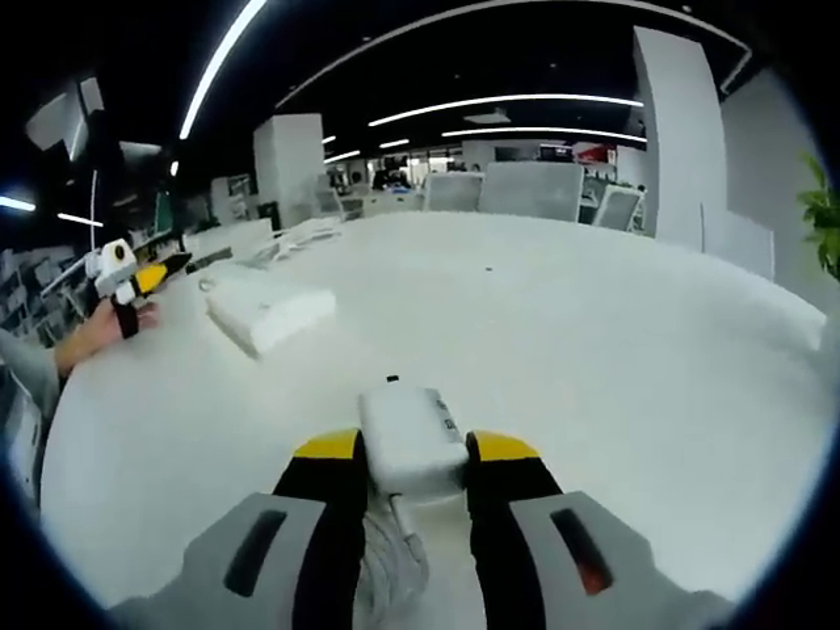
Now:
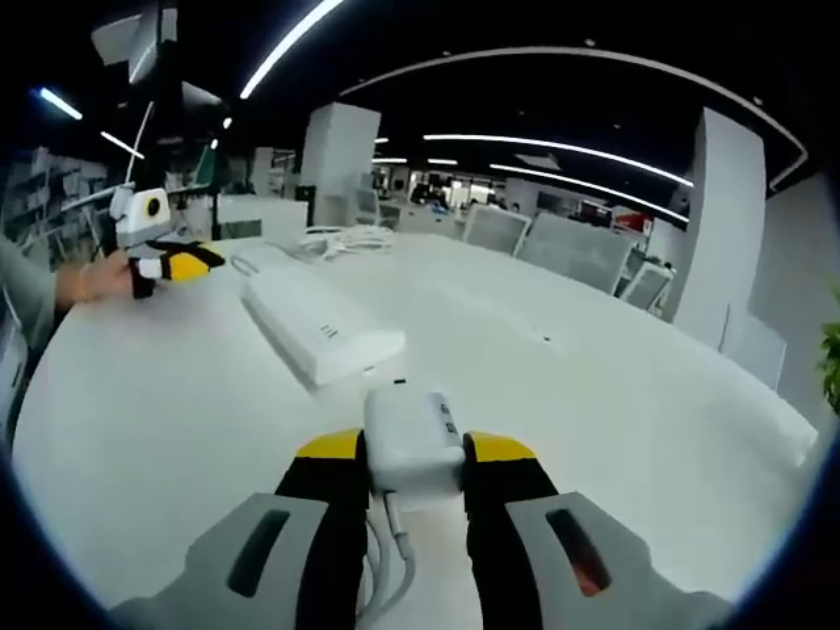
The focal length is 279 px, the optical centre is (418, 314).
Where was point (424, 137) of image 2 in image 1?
[370, 124]
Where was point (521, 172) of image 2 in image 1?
[473, 133]
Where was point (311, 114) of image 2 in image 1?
[254, 134]
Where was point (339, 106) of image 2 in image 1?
[278, 119]
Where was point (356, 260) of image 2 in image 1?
[308, 254]
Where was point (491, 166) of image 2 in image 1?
[443, 135]
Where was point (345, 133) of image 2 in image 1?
[291, 142]
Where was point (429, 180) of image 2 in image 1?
[386, 164]
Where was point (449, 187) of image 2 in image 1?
[407, 166]
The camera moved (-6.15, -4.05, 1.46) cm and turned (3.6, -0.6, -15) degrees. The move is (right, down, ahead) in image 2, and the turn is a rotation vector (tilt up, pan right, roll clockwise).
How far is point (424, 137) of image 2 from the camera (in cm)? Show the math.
In image 1: (370, 124)
Lens distortion: too large to triangulate
Estimated depth ≈ 444.5 cm
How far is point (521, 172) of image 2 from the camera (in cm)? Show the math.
In image 1: (473, 133)
Lens distortion: too large to triangulate
Estimated depth ≈ 431.0 cm
